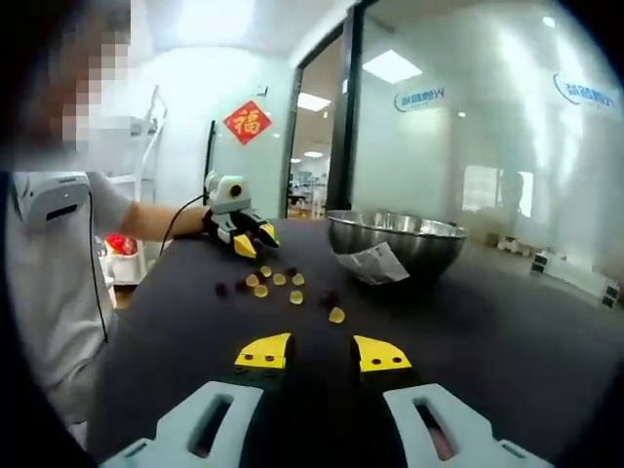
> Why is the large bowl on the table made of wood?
The bowl is not wooden; it appears to be made of shiny metal.
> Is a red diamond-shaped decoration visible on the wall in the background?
Yes, a red diamond-shaped decoration hangs on the wall.
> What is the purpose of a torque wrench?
A torque wrench is used to tighten a fastener to a specified torque.
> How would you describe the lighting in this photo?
The scene is brightly lit by ceiling lights, with some glare on the glass panels.
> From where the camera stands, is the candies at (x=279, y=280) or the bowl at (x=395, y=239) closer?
Closer: the bowl
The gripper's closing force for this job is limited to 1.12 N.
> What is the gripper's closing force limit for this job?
1.12 N
